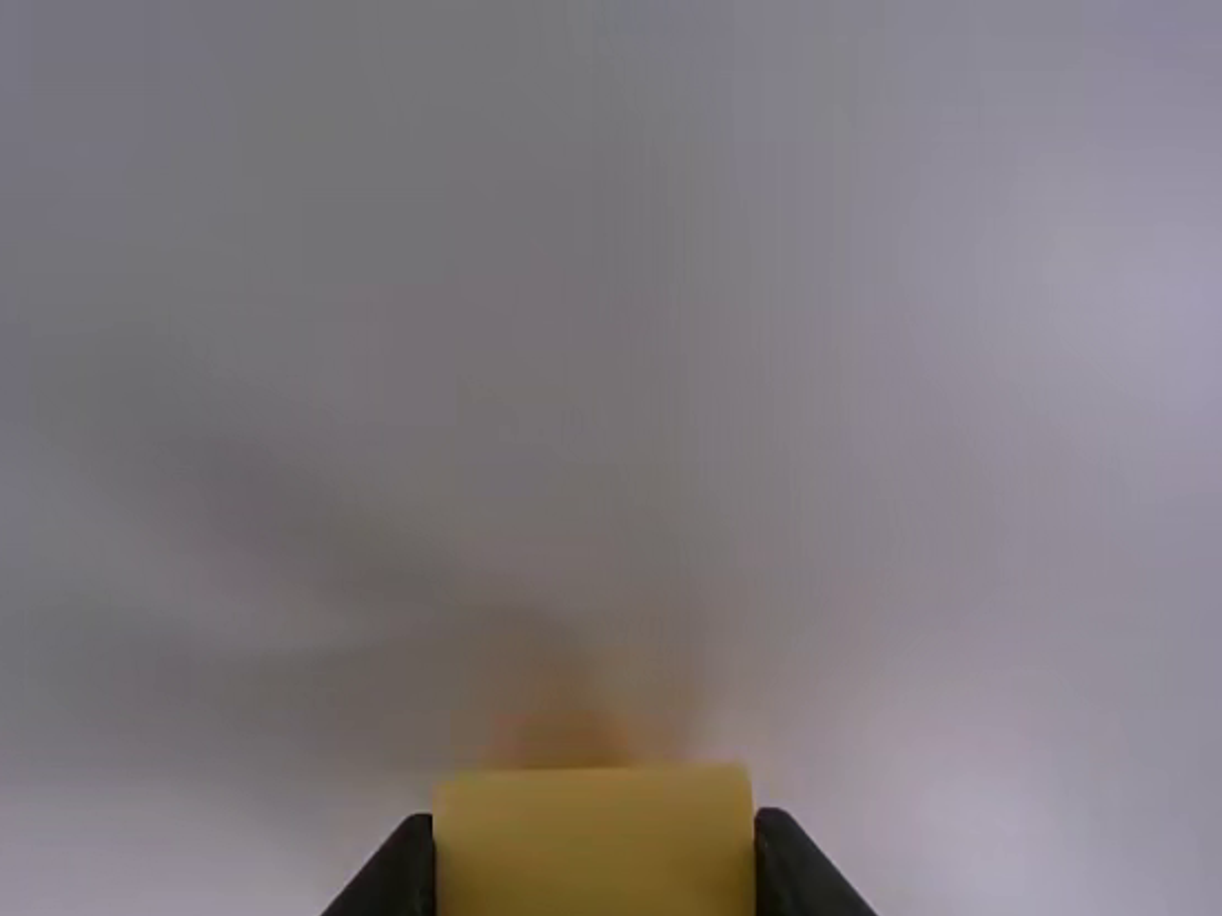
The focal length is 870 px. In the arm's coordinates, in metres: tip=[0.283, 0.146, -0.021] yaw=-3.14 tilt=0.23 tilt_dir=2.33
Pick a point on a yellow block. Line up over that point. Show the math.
Yellow block: at (595, 886)
Going straight down, the gripper lands at: (601, 861)
Offset right in the image ≈ -0.002 m
Offset up in the image ≈ 0.008 m (as if seen from straight overhead; perspective puts the point's pixel below the landing spot)
Image right, in the arm's axes = (cos(yaw), sin(yaw)) = (cos(-3.14), sin(-3.14)) = (-1.000, -0.002)
Image up, in the arm's axes = (-sin(yaw), cos(yaw)) = (0.002, -1.000)
Move = offset right · image right + offset up · image up = -0.002 · (-1.000, -0.002) + 0.008 · (0.002, -1.000) = (0.002, -0.008) m
Goal = tip + move = (0.283, 0.146) + (0.002, -0.008) = (0.285, 0.138) m
Length of the move = √(0.002² + (-0.008)²) = 0.008 m
Lined up already (within 0.02 m)? 0.008 < 0.02, so yes
